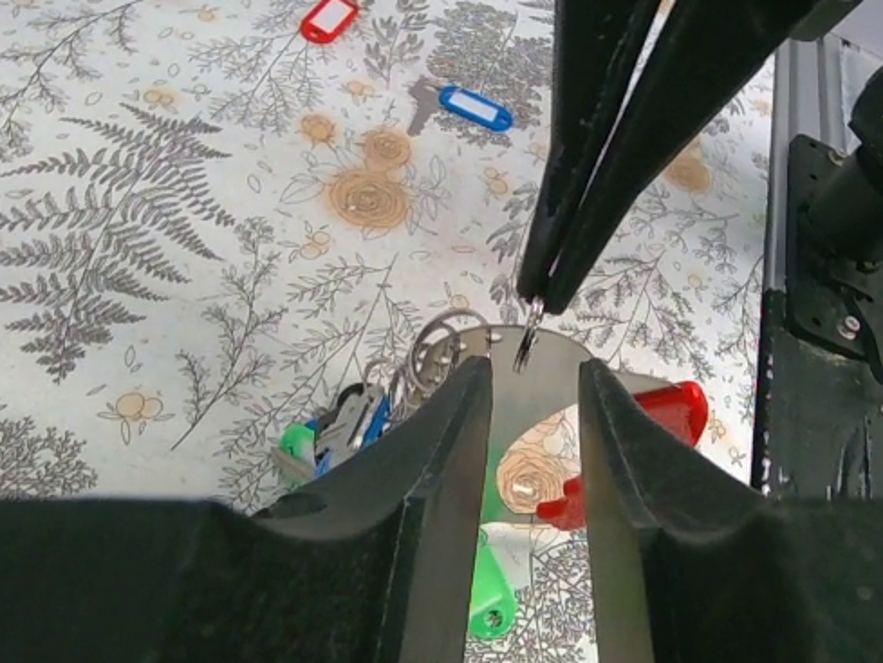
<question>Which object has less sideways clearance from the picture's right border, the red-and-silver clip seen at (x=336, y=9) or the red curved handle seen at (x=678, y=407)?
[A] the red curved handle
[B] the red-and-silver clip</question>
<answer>A</answer>
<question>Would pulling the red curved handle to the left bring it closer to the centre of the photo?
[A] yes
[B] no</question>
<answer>A</answer>
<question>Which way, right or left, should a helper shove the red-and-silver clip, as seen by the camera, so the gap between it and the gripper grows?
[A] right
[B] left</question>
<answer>B</answer>
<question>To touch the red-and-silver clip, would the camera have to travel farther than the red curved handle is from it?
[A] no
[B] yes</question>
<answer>B</answer>
